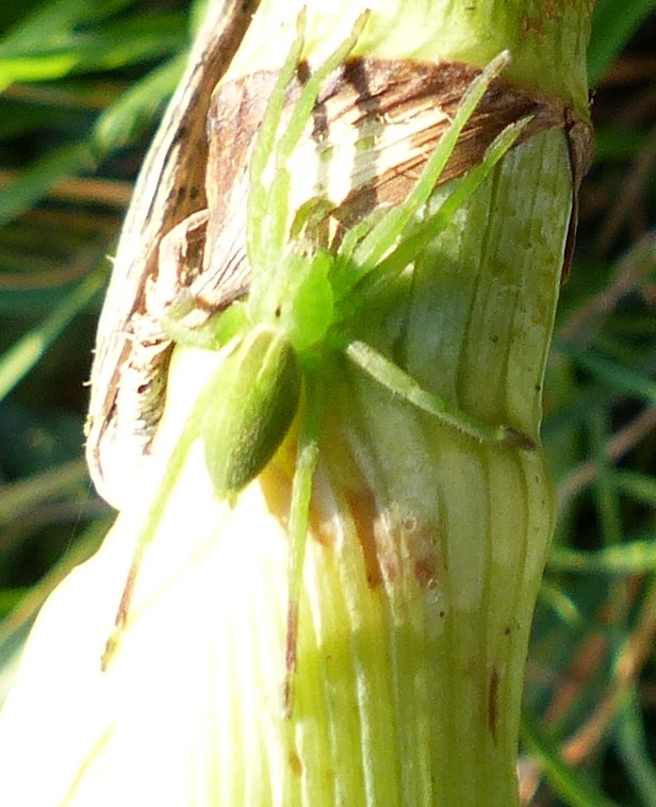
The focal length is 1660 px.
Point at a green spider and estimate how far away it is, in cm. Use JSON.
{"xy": [310, 318], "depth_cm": 7.1}
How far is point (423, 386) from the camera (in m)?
0.066
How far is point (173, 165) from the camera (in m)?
0.078
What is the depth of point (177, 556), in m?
0.066
